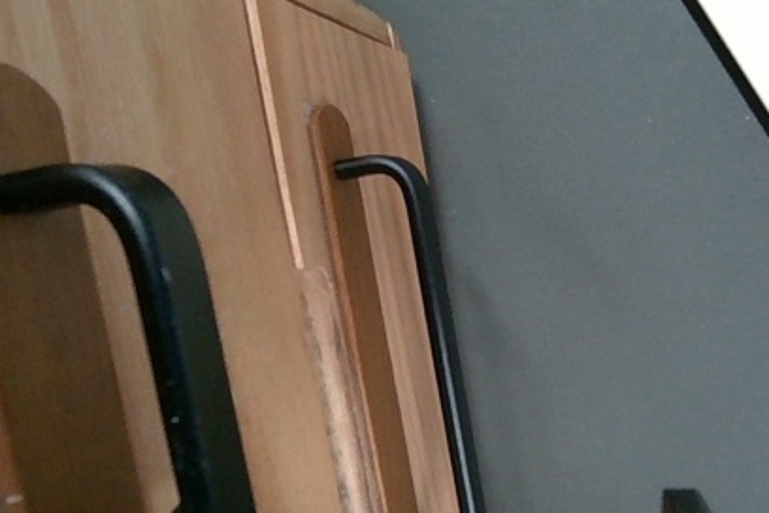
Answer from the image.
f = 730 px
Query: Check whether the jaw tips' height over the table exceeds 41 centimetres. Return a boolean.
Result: False
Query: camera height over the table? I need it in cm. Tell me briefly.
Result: The lens's height over the table is 38.4 centimetres.
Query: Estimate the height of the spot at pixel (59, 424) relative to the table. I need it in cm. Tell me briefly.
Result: Relative to the table, the height of the spot at pixel (59, 424) is 27.4 centimetres.
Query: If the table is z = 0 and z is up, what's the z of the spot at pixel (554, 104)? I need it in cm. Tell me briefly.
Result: Relative to the table, the height of the spot at pixel (554, 104) is 0.0 centimetres.
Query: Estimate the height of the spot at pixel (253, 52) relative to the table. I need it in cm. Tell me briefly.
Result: The spot at pixel (253, 52) is 16.3 centimetres above the table.
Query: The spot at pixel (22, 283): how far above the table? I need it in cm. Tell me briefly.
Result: The spot at pixel (22, 283) is 27.4 centimetres above the table.
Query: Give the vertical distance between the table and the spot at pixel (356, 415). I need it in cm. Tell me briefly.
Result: Relative to the table, the height of the spot at pixel (356, 415) is 14.9 centimetres.
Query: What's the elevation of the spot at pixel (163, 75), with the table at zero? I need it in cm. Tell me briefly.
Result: Relative to the table, the height of the spot at pixel (163, 75) is 21.3 centimetres.
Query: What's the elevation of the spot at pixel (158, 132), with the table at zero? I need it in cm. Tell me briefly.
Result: Measured up from the table, the spot at pixel (158, 132) is at 22.0 centimetres.
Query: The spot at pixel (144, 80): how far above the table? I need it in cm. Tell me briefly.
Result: Relative to the table, the height of the spot at pixel (144, 80) is 22.1 centimetres.
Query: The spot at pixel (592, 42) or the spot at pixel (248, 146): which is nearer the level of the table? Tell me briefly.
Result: The one that's lower is the spot at pixel (592, 42).
